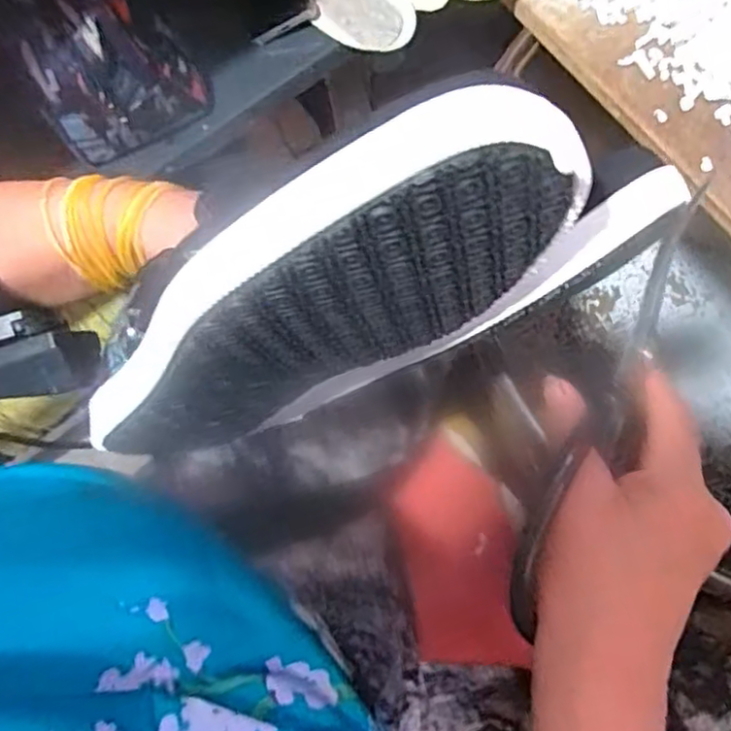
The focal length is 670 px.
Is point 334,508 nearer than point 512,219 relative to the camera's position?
No

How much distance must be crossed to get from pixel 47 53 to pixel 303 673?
555 mm

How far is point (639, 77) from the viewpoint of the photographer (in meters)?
0.415

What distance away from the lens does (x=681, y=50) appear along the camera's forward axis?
0.407m

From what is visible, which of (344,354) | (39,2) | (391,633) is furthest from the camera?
(39,2)

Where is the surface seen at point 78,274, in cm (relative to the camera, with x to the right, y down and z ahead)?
(-12.9, -4.4, 33.7)

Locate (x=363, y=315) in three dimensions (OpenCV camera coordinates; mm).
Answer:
(1, -18, 231)

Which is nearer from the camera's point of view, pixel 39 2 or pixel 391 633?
pixel 391 633

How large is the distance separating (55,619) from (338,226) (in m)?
0.157

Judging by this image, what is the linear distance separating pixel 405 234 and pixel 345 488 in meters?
0.307

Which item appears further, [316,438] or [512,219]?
[316,438]

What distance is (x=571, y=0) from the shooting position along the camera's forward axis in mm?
438

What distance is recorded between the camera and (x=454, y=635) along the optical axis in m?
0.480

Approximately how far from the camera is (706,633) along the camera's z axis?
0.462 m

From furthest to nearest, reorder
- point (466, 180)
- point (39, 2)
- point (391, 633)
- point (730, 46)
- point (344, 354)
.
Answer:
point (39, 2), point (391, 633), point (730, 46), point (344, 354), point (466, 180)

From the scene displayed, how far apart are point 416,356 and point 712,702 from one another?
13.95 inches

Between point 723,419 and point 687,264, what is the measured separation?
24.6 cm

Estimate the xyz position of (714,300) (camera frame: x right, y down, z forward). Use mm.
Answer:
(538, -100, 943)

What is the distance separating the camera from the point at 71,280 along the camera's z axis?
1.116ft

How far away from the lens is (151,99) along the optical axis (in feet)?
2.172

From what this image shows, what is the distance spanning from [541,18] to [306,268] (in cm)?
36.4

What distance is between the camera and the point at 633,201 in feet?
0.767

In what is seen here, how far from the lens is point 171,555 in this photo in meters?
0.276
